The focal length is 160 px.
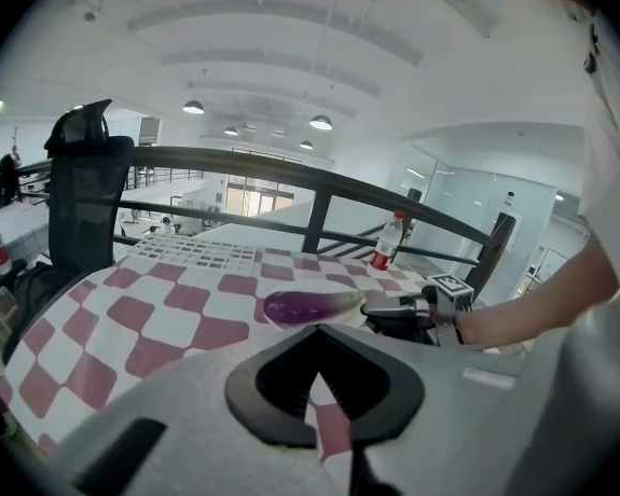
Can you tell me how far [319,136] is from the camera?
196.55 inches

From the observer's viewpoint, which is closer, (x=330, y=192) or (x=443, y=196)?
(x=330, y=192)

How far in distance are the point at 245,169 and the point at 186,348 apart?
21.04 inches

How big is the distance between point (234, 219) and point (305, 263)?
341 mm

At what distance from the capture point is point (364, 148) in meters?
3.672

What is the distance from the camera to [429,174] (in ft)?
10.839

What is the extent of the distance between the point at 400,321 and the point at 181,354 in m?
0.349

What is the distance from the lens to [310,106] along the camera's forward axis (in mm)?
3745

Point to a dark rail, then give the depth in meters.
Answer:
[245,164], 0.506 meters

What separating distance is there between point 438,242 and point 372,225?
2349mm

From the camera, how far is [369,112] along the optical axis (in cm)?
325.5

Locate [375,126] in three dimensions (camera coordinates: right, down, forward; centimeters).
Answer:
(147.4, -276.9, 306.4)

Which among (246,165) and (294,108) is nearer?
(246,165)

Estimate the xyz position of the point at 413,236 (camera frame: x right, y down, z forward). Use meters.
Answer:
(2.829, -0.317, 4.019)

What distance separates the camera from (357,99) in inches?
124.92

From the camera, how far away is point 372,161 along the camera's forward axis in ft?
11.290

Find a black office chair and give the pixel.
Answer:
(83,201)

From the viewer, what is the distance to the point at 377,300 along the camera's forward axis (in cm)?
25.7
